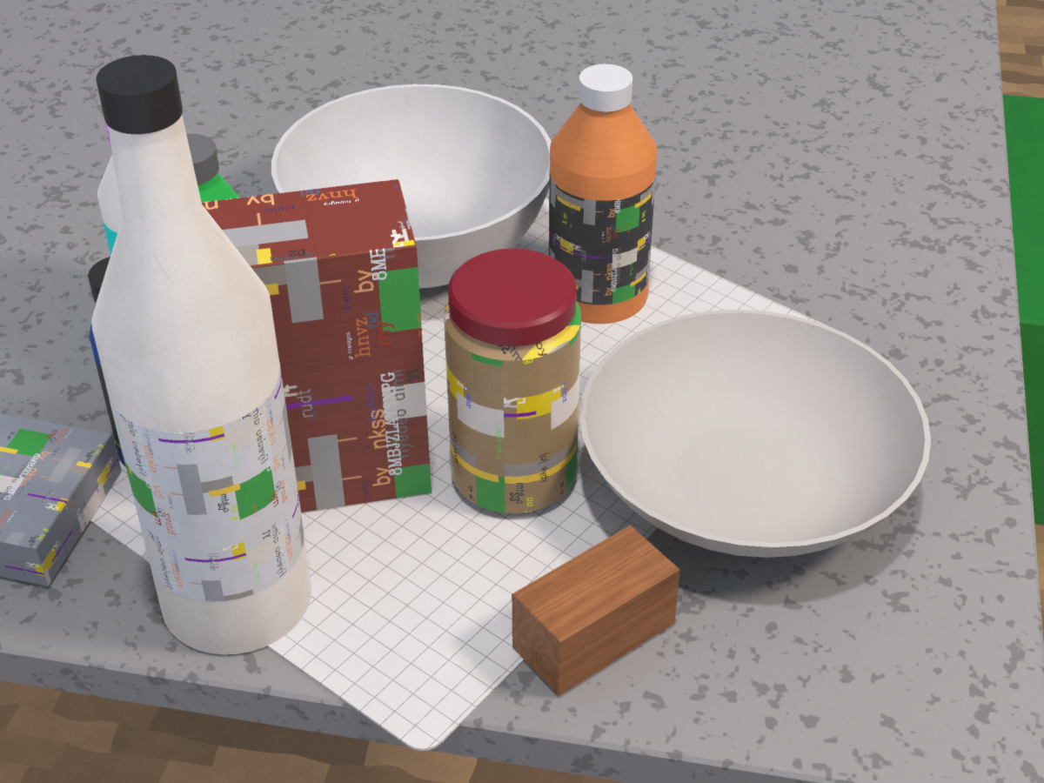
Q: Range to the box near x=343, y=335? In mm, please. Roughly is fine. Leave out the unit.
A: 753
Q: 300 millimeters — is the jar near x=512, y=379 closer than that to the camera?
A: No
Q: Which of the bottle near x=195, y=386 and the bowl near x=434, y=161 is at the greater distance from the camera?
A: bowl
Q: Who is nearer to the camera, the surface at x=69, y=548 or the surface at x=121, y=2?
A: surface at x=69, y=548
